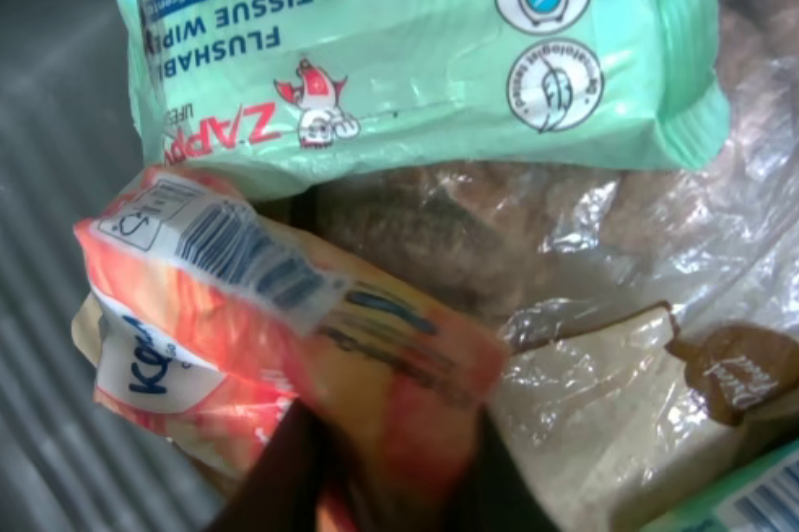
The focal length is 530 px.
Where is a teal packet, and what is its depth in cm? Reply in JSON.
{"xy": [337, 61], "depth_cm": 9.0}
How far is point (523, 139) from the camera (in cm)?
8.6
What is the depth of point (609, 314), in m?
0.104
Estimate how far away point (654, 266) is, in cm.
10.2
